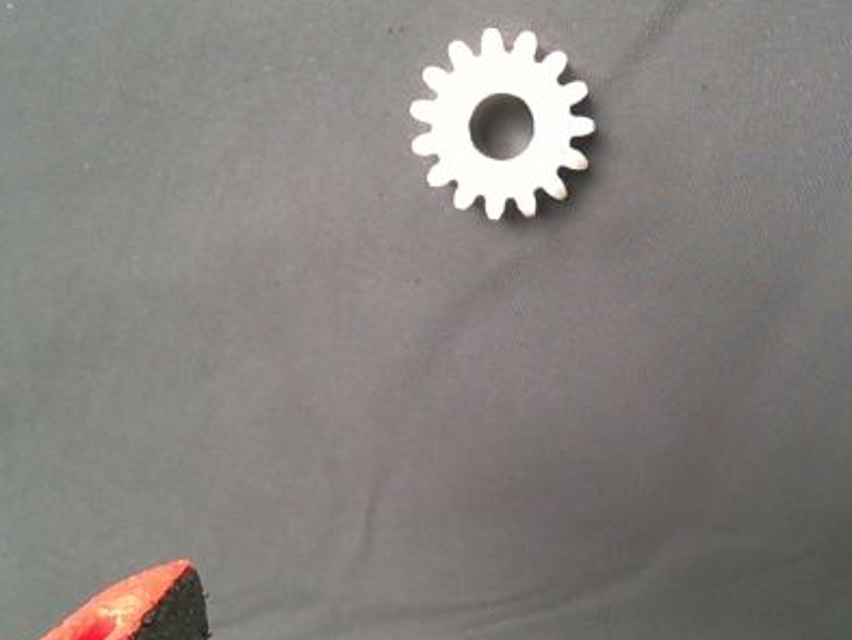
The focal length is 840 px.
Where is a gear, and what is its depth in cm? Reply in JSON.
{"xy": [488, 74], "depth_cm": 18.7}
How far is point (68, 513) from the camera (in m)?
0.25
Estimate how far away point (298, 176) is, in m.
0.22
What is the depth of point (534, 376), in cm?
22.9
